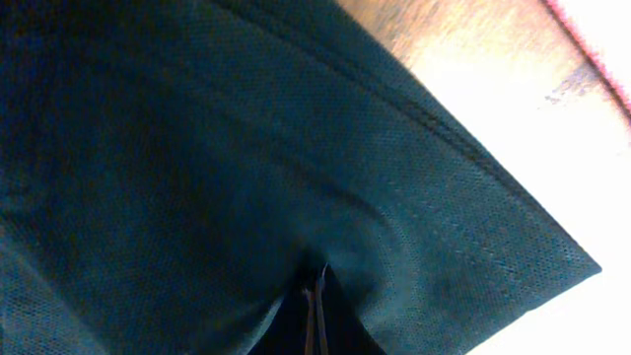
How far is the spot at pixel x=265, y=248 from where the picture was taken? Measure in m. About 0.088 metres from the camera.
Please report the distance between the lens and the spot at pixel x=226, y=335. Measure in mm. Maybe 98 millimetres.
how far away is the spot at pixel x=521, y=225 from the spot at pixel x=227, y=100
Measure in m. approx 0.082 metres
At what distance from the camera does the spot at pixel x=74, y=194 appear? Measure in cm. Roughly 8.1 centimetres.
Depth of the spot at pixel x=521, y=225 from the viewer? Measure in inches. Close to 3.4 inches.
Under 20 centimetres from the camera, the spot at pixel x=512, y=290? Yes.
